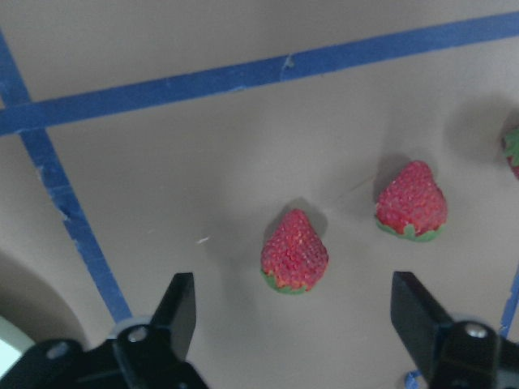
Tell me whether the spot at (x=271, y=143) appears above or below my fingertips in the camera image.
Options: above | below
above
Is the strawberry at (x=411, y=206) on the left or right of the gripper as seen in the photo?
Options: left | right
right
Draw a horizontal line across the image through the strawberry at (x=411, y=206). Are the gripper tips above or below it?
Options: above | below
below
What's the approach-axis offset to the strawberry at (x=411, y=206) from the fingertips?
11 mm.
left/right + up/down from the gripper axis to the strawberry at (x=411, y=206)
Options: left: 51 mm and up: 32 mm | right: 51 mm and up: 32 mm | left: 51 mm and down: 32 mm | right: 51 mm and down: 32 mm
right: 51 mm and up: 32 mm
